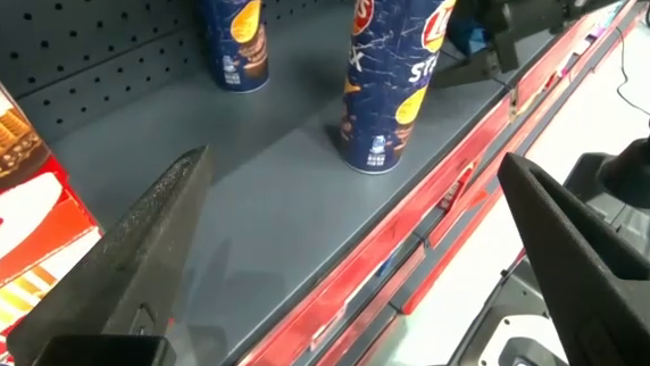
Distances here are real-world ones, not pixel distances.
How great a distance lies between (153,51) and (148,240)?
40.7 cm

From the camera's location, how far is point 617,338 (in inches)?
2.98

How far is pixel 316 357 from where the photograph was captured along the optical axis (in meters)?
0.660

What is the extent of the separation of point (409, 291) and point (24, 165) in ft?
3.187

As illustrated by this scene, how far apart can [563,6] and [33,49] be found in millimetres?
505

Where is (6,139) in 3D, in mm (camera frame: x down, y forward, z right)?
(-36, 310, -266)

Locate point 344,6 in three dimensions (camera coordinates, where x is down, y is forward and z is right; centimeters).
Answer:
(-28.1, 59.0, 3.2)

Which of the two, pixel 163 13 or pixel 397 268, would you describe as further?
pixel 397 268

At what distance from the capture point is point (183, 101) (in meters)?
0.430

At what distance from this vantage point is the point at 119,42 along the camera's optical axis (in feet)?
1.288

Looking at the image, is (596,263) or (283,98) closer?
(596,263)

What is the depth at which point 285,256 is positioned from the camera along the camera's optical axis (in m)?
0.319

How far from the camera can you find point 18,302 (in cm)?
16.2

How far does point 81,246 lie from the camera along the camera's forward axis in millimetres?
172

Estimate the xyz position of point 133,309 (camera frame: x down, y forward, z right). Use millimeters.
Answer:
(26, 76, -39)

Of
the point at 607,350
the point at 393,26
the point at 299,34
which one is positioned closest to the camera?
the point at 607,350

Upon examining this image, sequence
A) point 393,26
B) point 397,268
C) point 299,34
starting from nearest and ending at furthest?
1. point 393,26
2. point 299,34
3. point 397,268

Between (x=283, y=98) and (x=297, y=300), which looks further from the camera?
(x=283, y=98)

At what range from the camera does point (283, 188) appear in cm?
36.4

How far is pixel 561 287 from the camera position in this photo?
9.4cm

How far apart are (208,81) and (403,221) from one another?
0.285 metres

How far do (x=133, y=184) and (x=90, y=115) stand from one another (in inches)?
4.62

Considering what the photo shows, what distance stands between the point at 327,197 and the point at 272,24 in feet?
0.957
